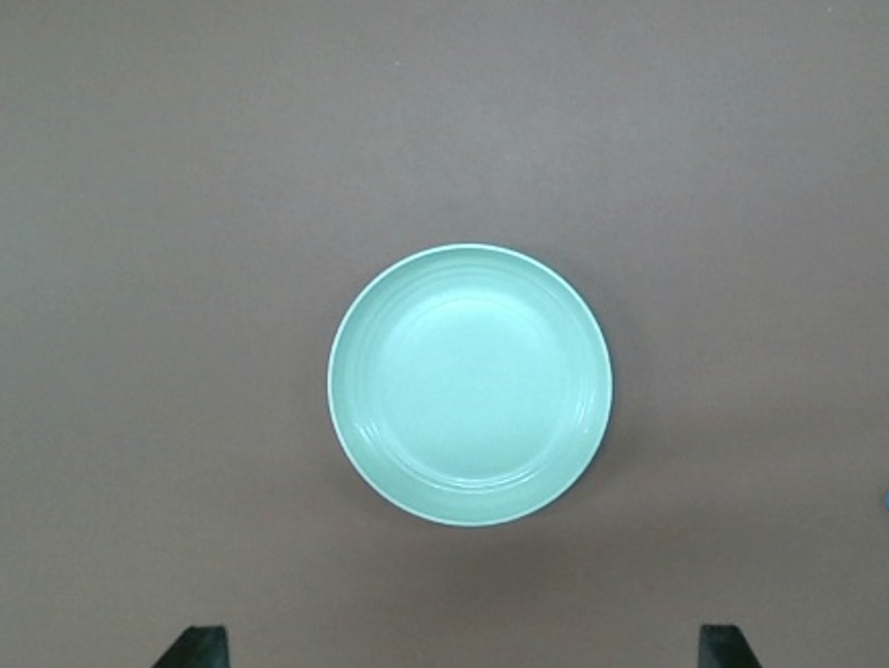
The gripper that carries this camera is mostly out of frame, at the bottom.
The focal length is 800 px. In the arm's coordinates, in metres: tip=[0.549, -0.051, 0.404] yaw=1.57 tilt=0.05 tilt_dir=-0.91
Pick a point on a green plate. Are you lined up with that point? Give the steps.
Green plate: at (472, 363)
Going straight down, the gripper lands at: (526, 362)
Gap right in the image ≈ -0.039 m
Gap up in the image ≈ -0.001 m
Image right, in the arm's axes = (cos(yaw), sin(yaw)) = (cos(1.57), sin(1.57)) = (0.001, 1.000)
Image up, in the arm's axes = (-sin(yaw), cos(yaw)) = (-1.000, 0.001)
Move = gap right × image right + gap up × image up = -0.039 × (0.001, 1.000) + (-0.001) × (-1.000, 0.001) = (0.001, -0.039) m
New position = tip + move = (0.549, -0.051) + (0.001, -0.039) = (0.550, -0.090) m
Length of the move = √(0.001² + (-0.039)²) = 0.039 m
Lined up (within 0.02 m)? 0.039 ≥ 0.02, so no
